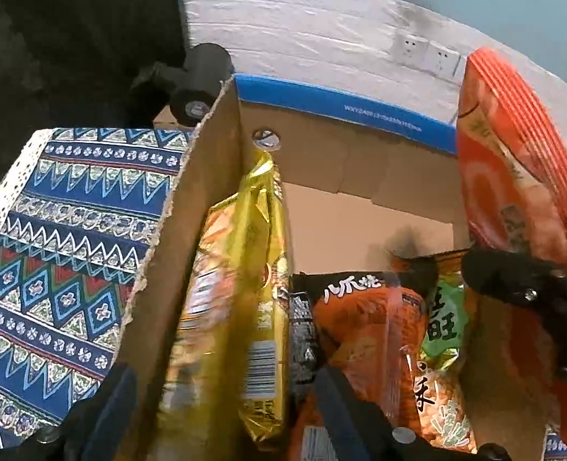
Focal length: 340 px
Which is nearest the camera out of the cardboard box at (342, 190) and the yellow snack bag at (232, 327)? yellow snack bag
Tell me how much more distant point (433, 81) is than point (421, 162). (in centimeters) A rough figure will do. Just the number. 49
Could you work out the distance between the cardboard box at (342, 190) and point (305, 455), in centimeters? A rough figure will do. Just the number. 23
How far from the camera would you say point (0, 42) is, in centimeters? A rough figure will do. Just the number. 28
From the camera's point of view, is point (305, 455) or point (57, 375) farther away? point (57, 375)
